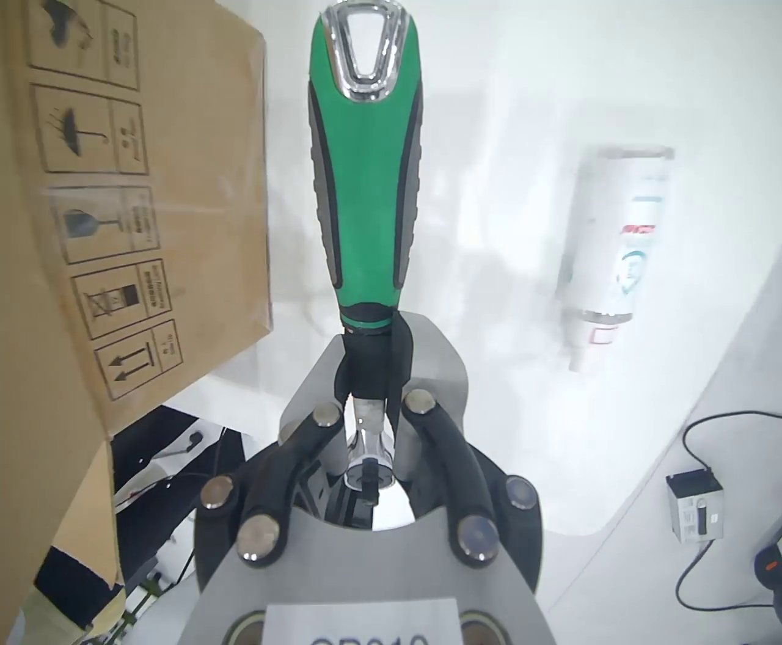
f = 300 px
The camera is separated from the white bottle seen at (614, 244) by 6.5 in.
